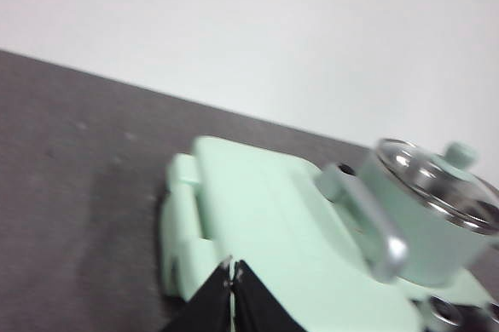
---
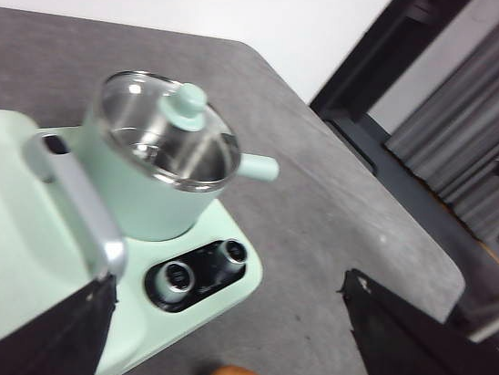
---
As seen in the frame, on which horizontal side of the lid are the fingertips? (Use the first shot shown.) left
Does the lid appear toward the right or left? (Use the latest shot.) left
